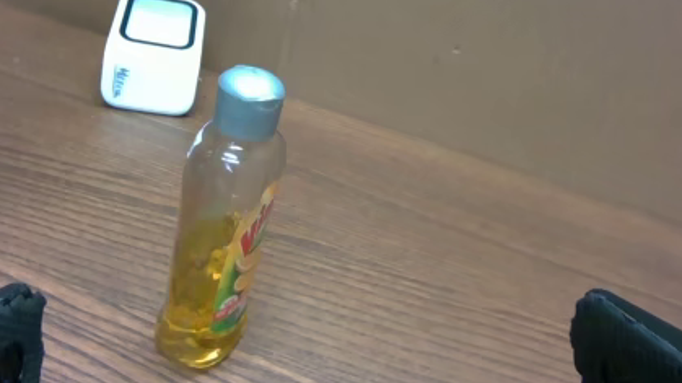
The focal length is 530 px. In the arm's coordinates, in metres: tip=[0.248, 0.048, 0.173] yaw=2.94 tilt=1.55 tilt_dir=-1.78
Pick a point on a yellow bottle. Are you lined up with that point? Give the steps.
Yellow bottle: at (236, 154)
Where the gripper would land if it went straight down: below the image
Error right in the image: about -0.026 m
Error up in the image: about 0.140 m
Image right, in the arm's axes = (cos(yaw), sin(yaw)) = (cos(2.94), sin(2.94)) = (-0.980, 0.200)
Image up, in the arm's axes = (-sin(yaw), cos(yaw)) = (-0.200, -0.980)
Move = error right * image right + error up * image up = -0.026 * (-0.980, 0.200) + 0.140 * (-0.200, -0.980) = (-0.003, -0.142) m
Target = tip + move = (0.248, 0.048) + (-0.003, -0.142) = (0.245, -0.094) m
Distance to move = sqrt((-0.003)^2 + (-0.142)^2) = 0.142 m
Lined up (within 0.02 m)? 0.142 >= 0.02, so no
